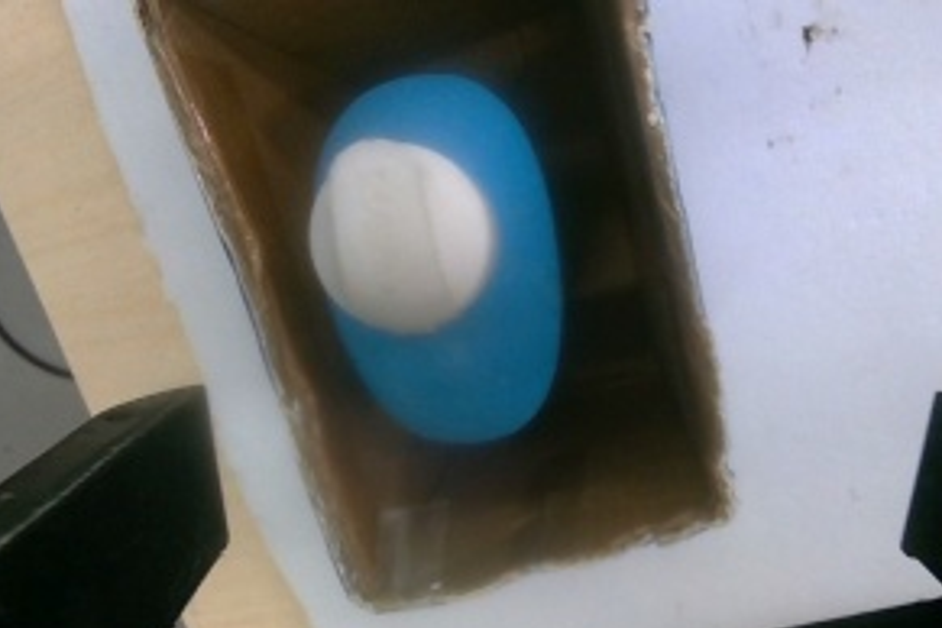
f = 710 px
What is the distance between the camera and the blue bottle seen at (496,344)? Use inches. 5.8 inches.
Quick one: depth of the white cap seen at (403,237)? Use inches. 4.6 inches.
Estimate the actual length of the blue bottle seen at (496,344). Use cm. 8.1 centimetres.
